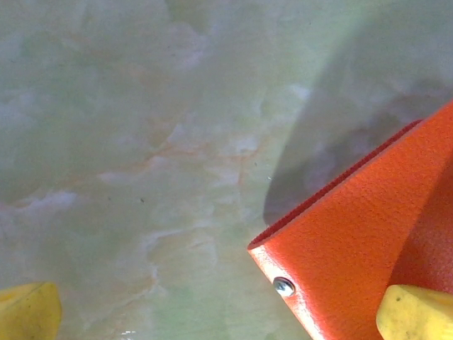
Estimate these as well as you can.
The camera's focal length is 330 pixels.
What planar move lines the claw up with the orange card holder seen at [400, 220], no forward motion?
=> Move 0.047 meters to the right and 0.020 meters up to align with the orange card holder seen at [400, 220].
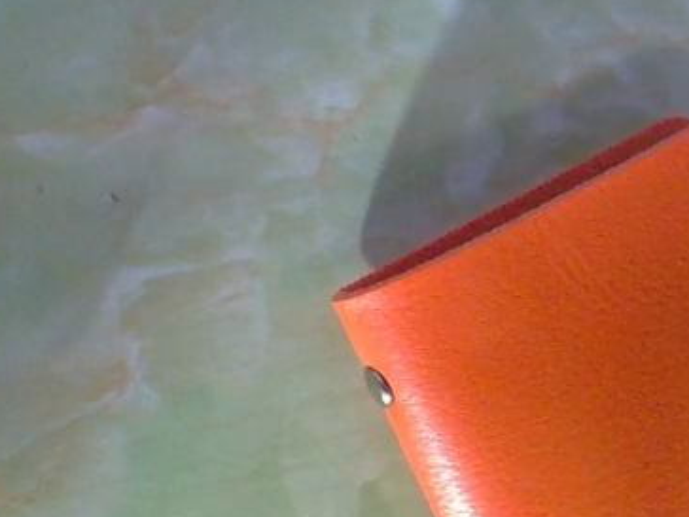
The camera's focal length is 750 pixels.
What planar move lines the claw up with the orange card holder seen at [600, 358], no forward motion?
=> Move 0.035 meters to the right and 0.009 meters up to align with the orange card holder seen at [600, 358].
